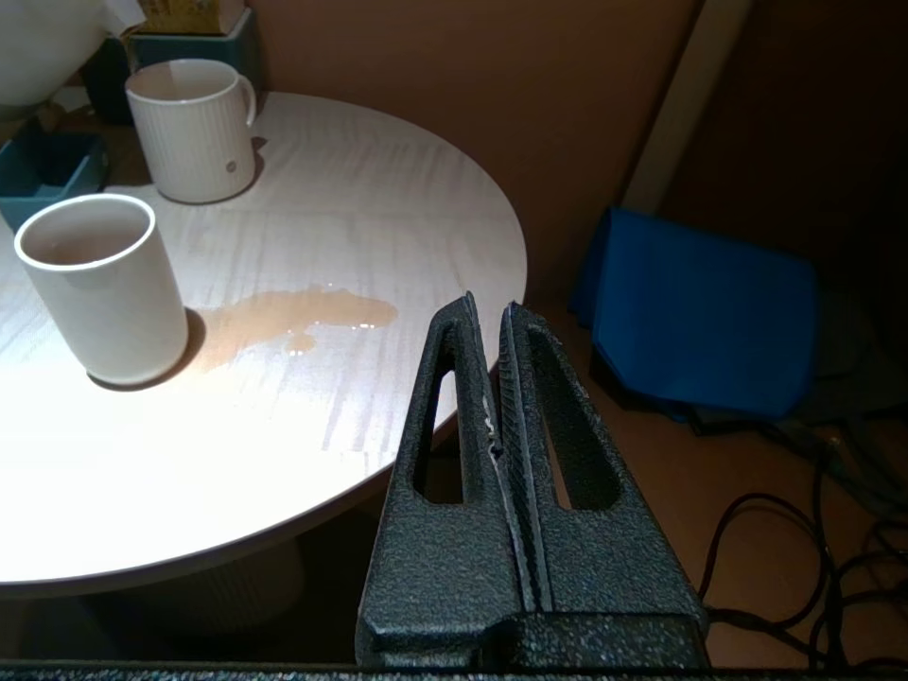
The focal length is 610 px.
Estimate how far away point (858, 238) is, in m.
0.81
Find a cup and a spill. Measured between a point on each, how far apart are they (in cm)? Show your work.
Cup: at (90, 244), depth ≈ 37.1 cm
Spill: at (275, 315), depth ≈ 43.9 cm
Difference in the image plane ≈ 10.4 cm
Depth difference = 43.9 − 37.1 = 6.8 cm
Total distance = √(difference in the image plane² + depth difference²) = √(10.4² + 6.8²) = 12.4 cm
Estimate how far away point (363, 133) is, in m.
0.65
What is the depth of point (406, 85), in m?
0.74
